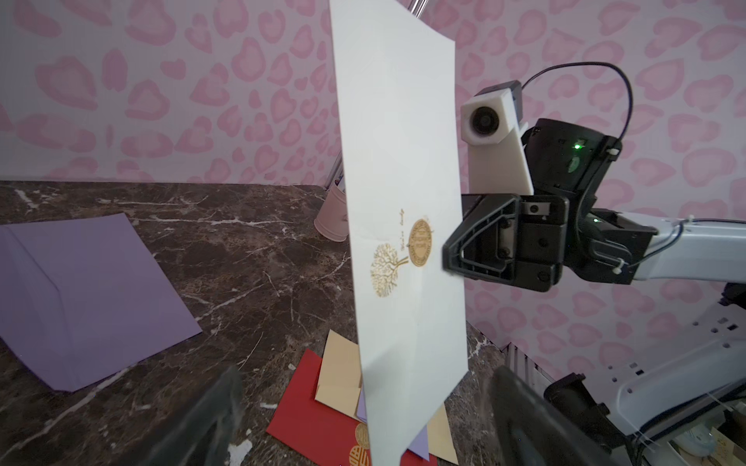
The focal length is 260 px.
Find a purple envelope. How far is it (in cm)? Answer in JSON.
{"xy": [94, 309], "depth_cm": 27.8}
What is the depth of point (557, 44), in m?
0.606
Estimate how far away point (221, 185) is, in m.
0.583
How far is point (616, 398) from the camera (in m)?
0.353
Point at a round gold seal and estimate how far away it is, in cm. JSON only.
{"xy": [420, 235], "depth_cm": 14.7}
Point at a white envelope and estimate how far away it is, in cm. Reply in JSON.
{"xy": [394, 59], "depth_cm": 12.3}
